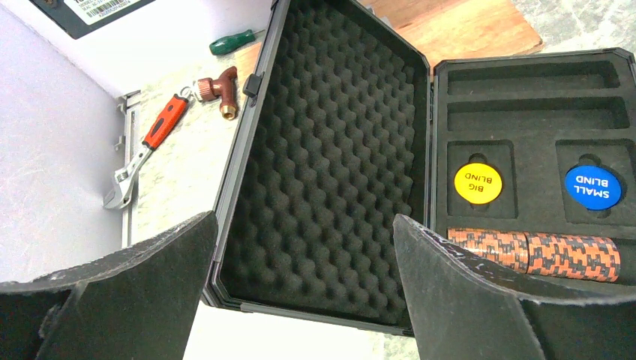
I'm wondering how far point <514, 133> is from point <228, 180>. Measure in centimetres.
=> 31 centimetres
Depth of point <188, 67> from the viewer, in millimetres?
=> 635 millimetres
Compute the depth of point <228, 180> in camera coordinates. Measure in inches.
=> 9 inches
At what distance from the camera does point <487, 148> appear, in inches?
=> 14 inches
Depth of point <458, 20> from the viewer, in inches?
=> 19 inches
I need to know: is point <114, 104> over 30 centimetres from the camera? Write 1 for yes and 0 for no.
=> 1
